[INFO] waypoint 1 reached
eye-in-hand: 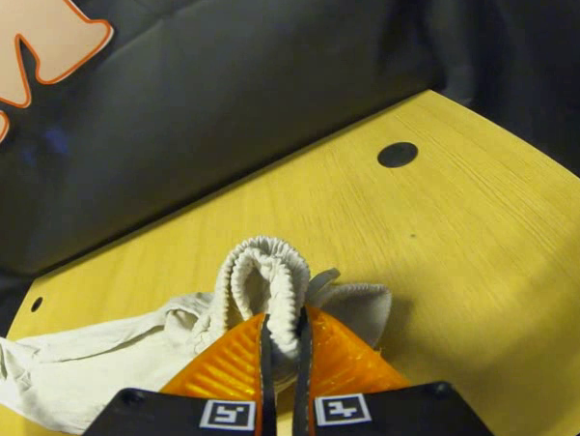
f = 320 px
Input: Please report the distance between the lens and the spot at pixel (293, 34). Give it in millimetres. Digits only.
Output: 372
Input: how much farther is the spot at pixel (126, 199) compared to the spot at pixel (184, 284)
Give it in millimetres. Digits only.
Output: 149
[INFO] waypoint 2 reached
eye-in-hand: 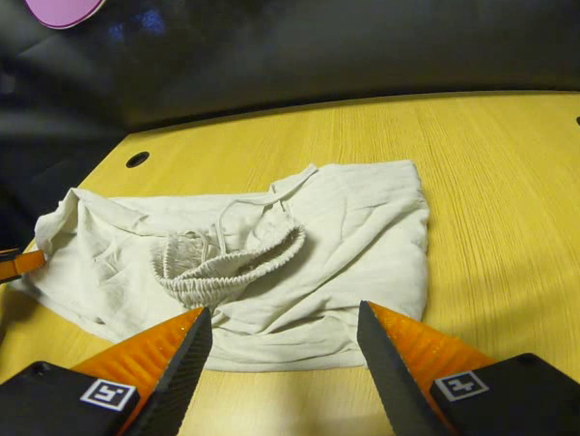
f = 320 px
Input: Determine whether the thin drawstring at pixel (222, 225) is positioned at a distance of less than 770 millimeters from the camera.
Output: yes
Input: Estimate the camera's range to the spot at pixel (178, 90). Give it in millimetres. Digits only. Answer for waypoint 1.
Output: 405
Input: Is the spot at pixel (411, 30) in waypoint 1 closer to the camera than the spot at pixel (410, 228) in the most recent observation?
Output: no
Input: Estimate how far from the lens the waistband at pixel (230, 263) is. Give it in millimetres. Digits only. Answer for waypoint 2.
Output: 245
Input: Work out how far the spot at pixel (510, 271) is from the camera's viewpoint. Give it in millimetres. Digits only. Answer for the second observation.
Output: 226
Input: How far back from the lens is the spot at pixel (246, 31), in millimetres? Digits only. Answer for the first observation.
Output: 361
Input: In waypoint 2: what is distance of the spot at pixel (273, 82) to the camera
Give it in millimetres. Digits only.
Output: 476
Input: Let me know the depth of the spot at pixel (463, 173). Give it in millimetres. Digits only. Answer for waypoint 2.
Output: 326
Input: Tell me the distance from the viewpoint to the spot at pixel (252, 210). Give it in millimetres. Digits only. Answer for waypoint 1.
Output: 439
